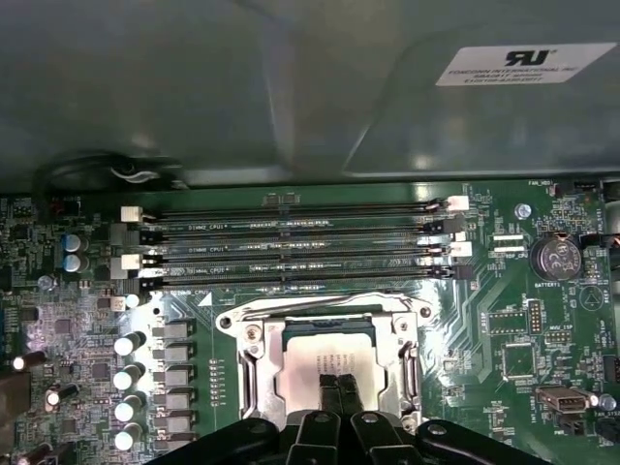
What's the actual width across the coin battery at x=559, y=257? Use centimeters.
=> Best guess: 2.3 centimeters.
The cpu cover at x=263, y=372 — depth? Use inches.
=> About 6.8 inches from the camera.
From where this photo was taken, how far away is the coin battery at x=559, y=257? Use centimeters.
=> About 18.1 centimeters from the camera.
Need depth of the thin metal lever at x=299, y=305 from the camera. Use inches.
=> 6.9 inches from the camera.
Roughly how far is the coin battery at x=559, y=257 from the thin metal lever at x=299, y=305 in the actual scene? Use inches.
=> The distance is about 5.0 inches.
